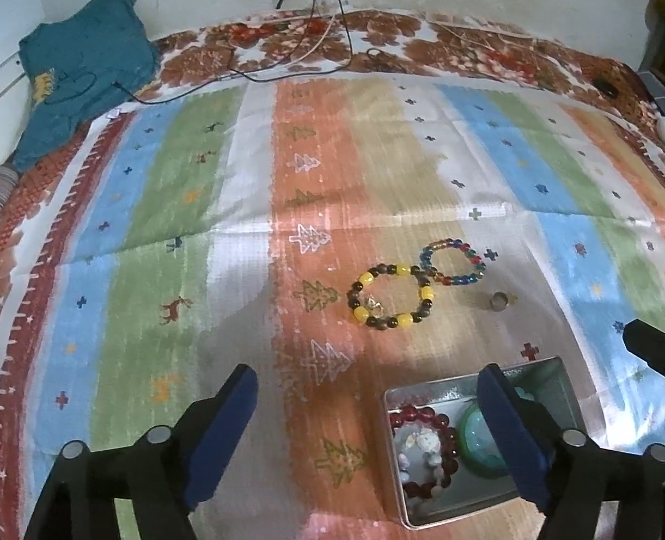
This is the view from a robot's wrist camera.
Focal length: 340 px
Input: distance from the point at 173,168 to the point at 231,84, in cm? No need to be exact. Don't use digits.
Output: twenty-seven centimetres
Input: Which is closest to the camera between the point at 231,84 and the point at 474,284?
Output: the point at 474,284
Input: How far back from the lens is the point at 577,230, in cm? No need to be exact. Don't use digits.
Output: thirty-five centimetres
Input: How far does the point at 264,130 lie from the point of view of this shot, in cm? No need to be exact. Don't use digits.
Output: forty-seven centimetres
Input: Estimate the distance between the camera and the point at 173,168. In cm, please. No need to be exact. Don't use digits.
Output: forty-two centimetres
